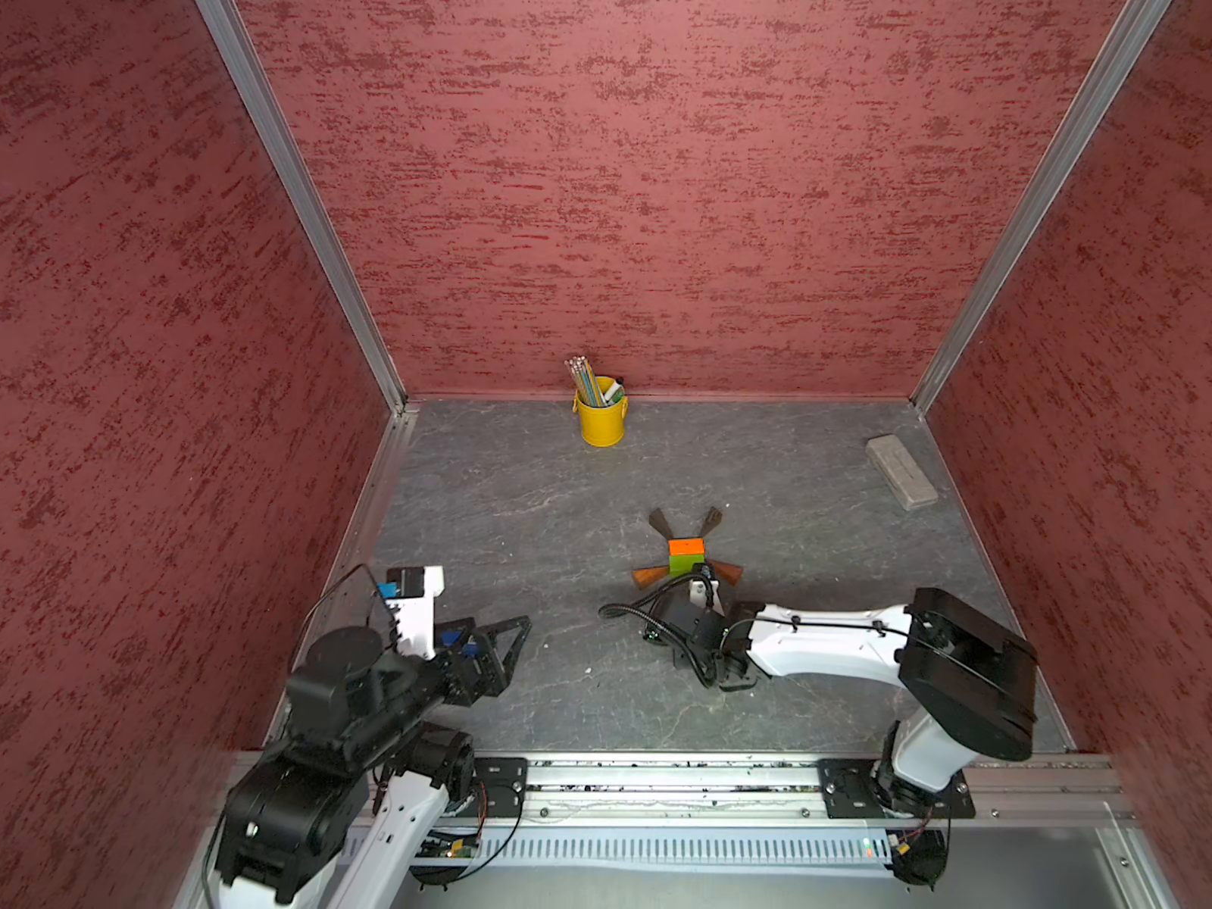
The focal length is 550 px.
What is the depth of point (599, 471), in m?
1.107
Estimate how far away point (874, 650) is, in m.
0.494
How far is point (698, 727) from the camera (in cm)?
81.0
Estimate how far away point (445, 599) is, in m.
0.932
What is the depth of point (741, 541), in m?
1.012
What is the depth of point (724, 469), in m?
1.119
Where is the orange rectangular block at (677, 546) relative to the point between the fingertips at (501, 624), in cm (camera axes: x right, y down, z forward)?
23.0, -3.3, 33.2
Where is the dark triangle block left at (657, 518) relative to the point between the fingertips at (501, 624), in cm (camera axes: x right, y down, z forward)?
19.7, -7.7, 37.6
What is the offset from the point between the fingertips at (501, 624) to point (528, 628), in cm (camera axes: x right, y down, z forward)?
3.8, -0.6, -3.2
